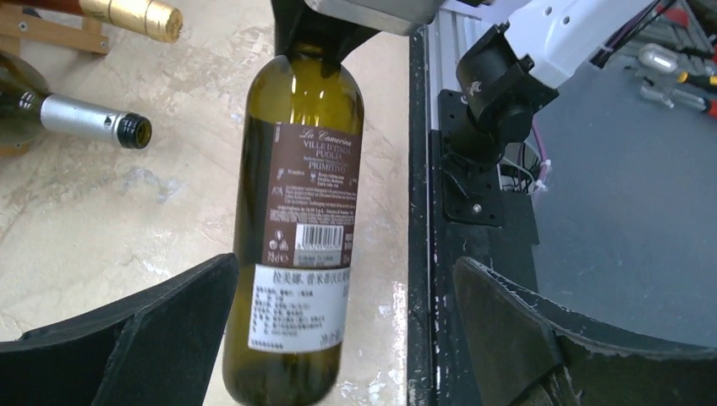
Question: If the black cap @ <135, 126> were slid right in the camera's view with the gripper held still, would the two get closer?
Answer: Yes.

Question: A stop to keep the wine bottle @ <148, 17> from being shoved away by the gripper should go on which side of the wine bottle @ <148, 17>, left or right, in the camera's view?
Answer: Left.

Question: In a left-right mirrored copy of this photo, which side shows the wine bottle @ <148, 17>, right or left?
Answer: Right.

